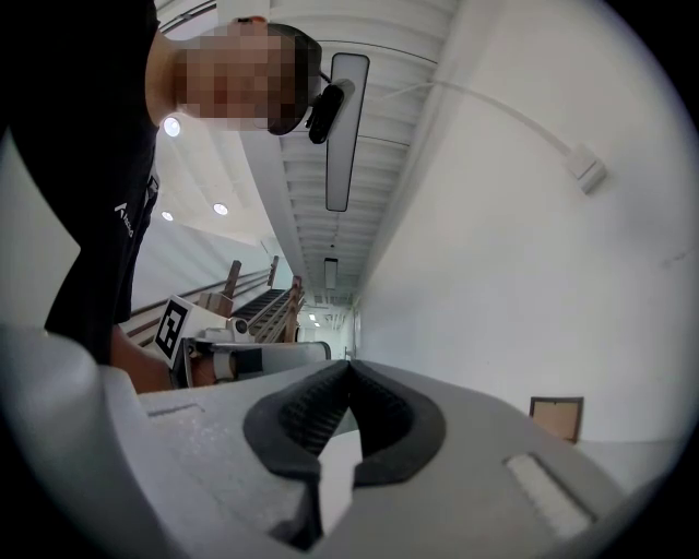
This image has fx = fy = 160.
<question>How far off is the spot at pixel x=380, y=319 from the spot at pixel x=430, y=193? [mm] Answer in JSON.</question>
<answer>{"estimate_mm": 1462}</answer>
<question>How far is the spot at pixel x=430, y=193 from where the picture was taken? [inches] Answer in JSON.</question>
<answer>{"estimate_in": 37.0}</answer>
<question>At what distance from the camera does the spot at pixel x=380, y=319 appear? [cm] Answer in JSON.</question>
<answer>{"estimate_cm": 195.3}</answer>
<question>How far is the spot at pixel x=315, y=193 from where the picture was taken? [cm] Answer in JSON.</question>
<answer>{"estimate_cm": 179.7}</answer>
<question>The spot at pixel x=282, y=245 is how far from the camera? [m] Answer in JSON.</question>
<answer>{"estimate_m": 2.387}</answer>
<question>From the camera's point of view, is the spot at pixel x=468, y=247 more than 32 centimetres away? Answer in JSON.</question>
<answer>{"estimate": true}</answer>
